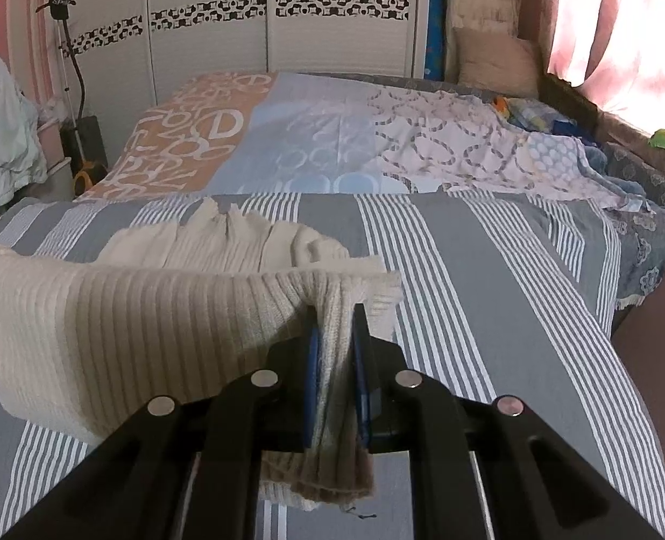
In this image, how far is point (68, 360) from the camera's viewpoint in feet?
0.399

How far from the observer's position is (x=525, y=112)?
5.461 ft

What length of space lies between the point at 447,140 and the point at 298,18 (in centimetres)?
154.9

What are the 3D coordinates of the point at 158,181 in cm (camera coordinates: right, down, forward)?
(-56.5, -27.5, 94.6)

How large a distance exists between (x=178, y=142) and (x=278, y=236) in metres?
1.014

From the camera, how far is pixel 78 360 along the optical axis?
12.2 cm

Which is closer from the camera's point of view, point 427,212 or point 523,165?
point 427,212

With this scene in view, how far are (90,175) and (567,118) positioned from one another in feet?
10.627

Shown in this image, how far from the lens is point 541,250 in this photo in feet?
1.353

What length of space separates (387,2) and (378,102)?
99.2cm

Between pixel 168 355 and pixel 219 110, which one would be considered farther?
pixel 219 110

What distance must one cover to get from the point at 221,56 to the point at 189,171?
1562 millimetres

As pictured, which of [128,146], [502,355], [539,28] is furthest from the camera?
[539,28]

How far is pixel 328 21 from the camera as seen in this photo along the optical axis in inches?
69.66

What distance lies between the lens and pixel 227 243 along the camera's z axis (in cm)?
39.9

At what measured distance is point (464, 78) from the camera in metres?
1.897

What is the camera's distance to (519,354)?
0.288 meters

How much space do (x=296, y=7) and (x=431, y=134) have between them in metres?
1.545

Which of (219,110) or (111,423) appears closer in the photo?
(111,423)

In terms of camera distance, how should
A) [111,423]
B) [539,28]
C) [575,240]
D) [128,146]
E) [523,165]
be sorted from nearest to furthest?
[111,423] < [575,240] < [523,165] < [128,146] < [539,28]

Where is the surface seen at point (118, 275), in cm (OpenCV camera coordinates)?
(-10.7, 0.5, 14.2)

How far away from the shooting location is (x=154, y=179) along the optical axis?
96.2 centimetres

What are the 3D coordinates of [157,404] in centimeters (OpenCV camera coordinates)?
(-4.2, 3.4, 6.8)
